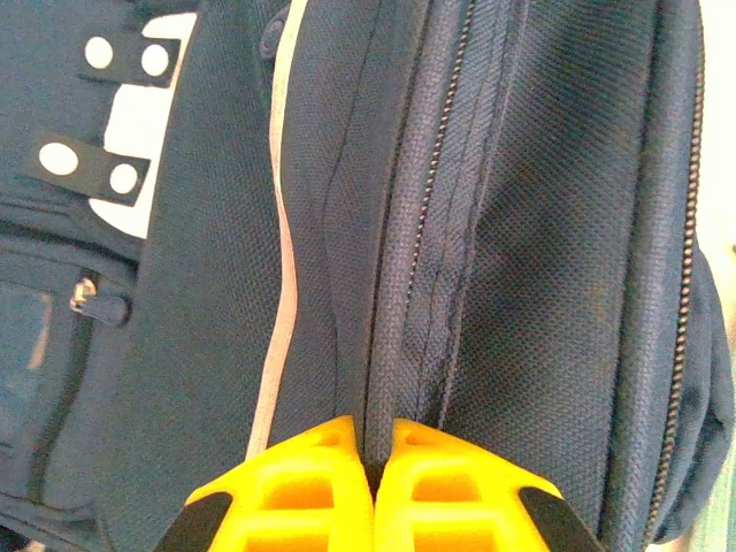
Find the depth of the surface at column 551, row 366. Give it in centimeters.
8.2 centimeters
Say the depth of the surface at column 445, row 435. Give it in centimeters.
8.2 centimeters
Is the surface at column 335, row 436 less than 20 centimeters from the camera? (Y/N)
Y
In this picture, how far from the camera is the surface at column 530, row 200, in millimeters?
91 millimeters
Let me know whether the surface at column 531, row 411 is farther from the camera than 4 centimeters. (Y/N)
Y
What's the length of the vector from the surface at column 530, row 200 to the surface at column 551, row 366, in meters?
0.033 meters
